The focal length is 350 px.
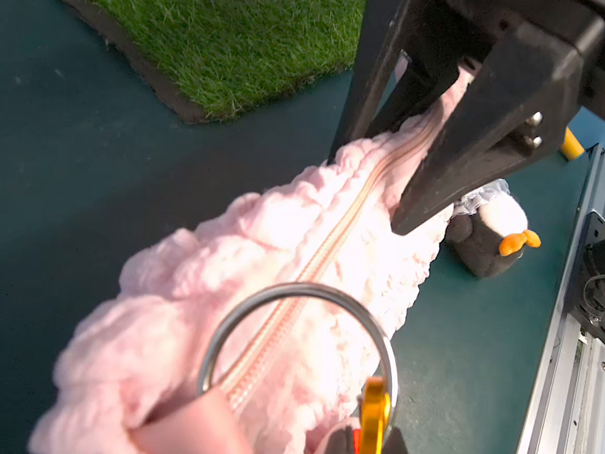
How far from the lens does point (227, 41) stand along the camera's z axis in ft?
1.084

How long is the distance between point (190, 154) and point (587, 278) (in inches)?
17.33

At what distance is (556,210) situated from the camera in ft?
1.370

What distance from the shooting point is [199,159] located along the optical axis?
282 millimetres

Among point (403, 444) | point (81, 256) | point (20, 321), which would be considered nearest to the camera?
point (403, 444)

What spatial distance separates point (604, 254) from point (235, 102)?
1.417 ft

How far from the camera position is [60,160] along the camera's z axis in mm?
251

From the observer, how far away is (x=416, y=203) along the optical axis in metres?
0.130

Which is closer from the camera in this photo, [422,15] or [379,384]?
[379,384]

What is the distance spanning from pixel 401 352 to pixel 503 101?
0.668ft

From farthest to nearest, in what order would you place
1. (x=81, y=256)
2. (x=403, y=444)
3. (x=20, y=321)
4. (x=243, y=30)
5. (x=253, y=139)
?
(x=243, y=30), (x=253, y=139), (x=81, y=256), (x=20, y=321), (x=403, y=444)

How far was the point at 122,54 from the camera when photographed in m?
0.297

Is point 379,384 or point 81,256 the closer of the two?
point 379,384

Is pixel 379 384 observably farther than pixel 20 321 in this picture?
No

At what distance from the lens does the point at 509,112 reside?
0.109 meters

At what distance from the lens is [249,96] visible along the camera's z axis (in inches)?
12.32

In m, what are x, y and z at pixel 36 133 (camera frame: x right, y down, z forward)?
(-0.158, -0.054, 0.254)

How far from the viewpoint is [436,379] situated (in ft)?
0.869

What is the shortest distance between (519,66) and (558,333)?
0.337m

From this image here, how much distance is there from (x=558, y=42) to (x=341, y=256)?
9.7 cm

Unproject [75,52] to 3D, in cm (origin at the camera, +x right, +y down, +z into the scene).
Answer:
(-15.4, -11.5, 28.7)

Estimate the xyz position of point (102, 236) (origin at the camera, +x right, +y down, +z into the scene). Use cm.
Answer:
(-11.6, 0.5, 24.0)

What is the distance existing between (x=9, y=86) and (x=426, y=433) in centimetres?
35.0
